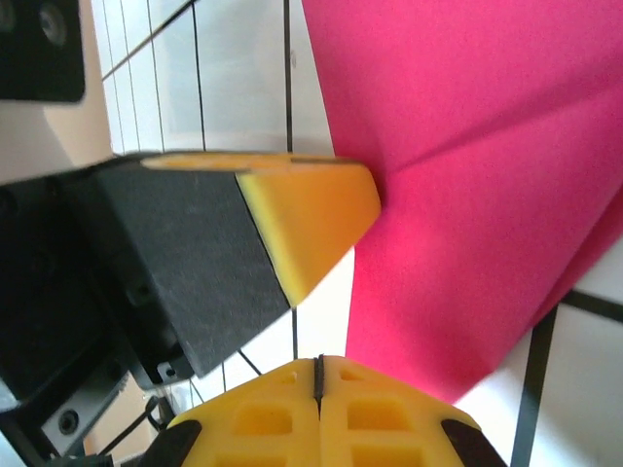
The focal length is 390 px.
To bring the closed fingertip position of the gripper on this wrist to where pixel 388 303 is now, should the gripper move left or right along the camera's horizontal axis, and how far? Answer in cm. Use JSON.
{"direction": "right", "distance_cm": 2.2}

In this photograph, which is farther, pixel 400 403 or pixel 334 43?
pixel 334 43

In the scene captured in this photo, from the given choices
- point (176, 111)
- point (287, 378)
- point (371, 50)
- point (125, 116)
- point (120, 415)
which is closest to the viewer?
point (287, 378)

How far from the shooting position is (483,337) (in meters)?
0.09

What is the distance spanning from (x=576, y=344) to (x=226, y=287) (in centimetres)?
7.6

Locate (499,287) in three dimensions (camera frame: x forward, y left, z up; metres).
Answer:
(0.086, -0.042, -0.011)

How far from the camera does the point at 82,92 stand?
12.1 cm

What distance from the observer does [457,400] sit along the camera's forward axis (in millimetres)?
101

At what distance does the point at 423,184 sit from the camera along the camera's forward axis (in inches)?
3.88

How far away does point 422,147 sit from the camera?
0.318ft

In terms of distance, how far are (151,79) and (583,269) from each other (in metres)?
0.33

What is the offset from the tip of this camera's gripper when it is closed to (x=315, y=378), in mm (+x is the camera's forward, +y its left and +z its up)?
(-16, 1, 6)

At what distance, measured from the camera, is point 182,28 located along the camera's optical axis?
0.23m

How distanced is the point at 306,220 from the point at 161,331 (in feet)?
0.18

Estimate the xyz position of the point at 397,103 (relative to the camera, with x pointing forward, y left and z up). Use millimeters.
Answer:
(101, -23, 35)

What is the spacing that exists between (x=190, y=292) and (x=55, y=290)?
0.03 meters

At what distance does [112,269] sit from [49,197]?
2.3 cm

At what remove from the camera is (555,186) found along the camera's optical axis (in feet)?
0.24

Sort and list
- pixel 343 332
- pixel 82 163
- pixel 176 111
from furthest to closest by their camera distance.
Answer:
pixel 82 163 → pixel 176 111 → pixel 343 332

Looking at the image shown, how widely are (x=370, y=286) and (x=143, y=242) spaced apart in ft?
0.23

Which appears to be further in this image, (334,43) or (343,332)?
(343,332)

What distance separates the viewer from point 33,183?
0.292 feet

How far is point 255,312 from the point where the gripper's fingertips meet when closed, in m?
0.02

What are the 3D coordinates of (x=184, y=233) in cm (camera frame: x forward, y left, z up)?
(9.0, 3.0, 0.1)

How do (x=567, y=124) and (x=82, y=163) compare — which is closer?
(x=567, y=124)

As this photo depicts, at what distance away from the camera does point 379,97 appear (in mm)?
107

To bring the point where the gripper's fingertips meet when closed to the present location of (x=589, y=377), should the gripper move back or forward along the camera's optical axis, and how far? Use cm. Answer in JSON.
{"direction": "back", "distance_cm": 2.0}
